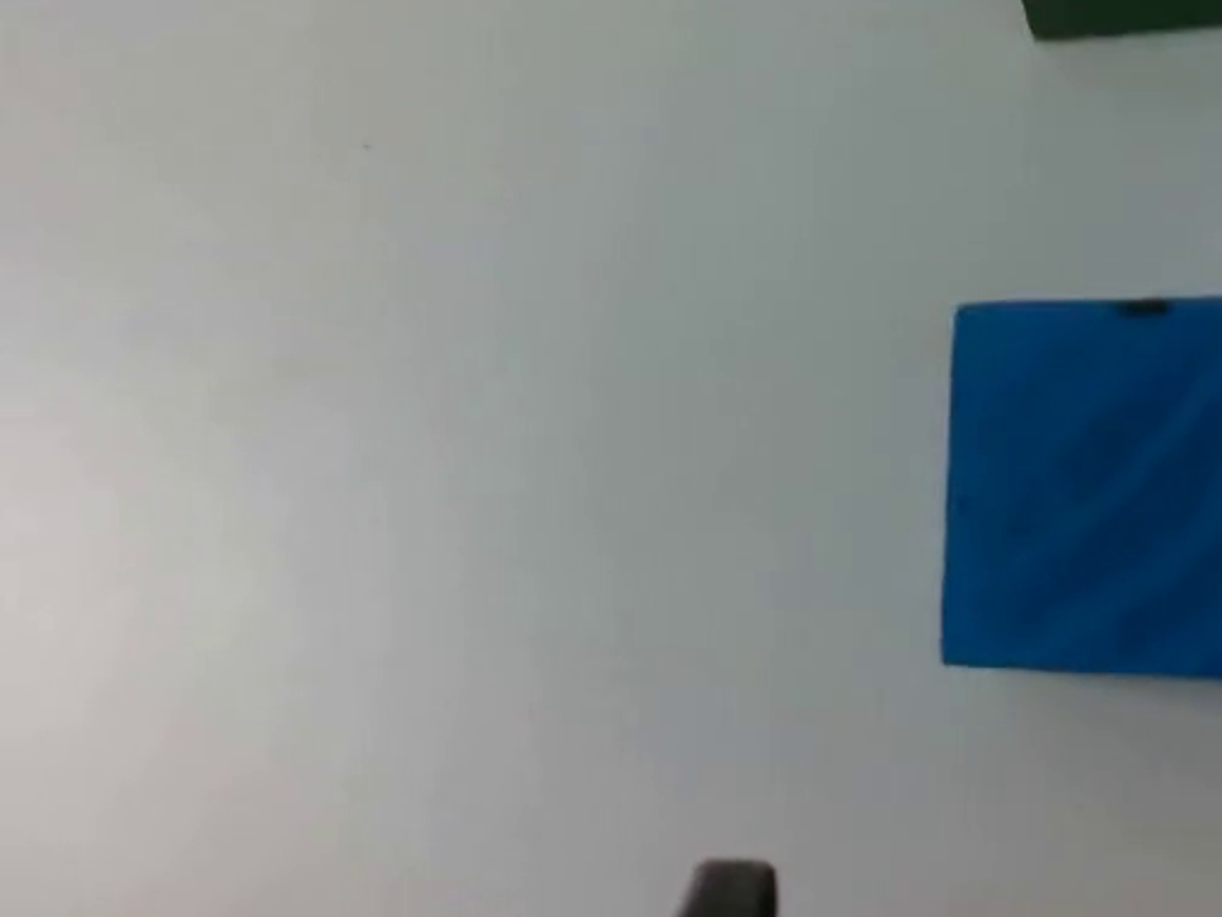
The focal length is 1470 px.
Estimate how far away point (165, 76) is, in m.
0.31
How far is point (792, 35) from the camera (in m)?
0.27
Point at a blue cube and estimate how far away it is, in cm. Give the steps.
Position in the image: (1145, 489)
Edge pixels: (1140, 674), (1150, 302)
Span in the image = sqrt((1150 - 1140)^2 + (674 - 302)^2) = 372 px
Physical span: about 4.8 cm
Depth = focal length * physical span / span in the image = 1470 * 4.8 / 372 = 19.0 cm
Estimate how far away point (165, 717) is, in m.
0.29
